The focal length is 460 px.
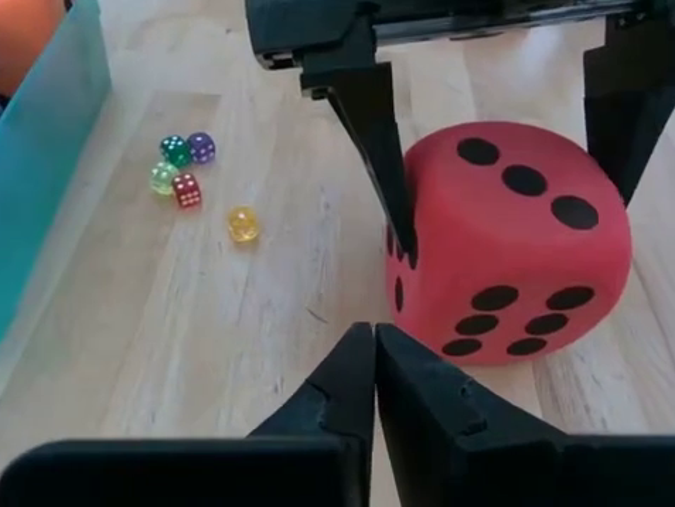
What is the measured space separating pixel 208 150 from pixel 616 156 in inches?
8.55

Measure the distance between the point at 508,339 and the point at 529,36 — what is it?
0.339m

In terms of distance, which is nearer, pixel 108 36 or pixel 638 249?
pixel 638 249

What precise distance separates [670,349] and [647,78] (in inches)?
5.33

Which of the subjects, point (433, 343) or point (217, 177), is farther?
point (217, 177)

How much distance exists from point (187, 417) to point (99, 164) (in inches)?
6.81

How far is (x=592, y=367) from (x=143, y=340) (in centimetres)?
21.4

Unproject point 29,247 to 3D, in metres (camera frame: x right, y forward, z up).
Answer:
(-0.154, 0.225, 0.003)

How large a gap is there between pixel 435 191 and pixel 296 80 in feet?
0.727

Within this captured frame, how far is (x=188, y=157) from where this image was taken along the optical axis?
0.281 m

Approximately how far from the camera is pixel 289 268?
24.3 centimetres

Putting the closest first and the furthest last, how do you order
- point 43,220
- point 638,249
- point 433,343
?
point 433,343 < point 43,220 < point 638,249

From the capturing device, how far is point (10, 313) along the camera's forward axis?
0.211 metres

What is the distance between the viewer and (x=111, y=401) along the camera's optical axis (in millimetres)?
195

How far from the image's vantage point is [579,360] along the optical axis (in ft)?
0.727

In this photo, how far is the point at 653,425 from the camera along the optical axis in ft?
0.671

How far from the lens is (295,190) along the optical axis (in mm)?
279

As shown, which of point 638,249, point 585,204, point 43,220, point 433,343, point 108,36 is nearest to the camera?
point 585,204

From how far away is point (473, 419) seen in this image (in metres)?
0.062

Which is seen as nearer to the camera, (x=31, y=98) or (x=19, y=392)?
(x=19, y=392)

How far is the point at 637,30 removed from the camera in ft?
0.574

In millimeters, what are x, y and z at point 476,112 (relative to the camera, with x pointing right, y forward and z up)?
(101, 338, 103)

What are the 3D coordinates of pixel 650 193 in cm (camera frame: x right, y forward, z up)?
(20.2, 29.7, 3.9)
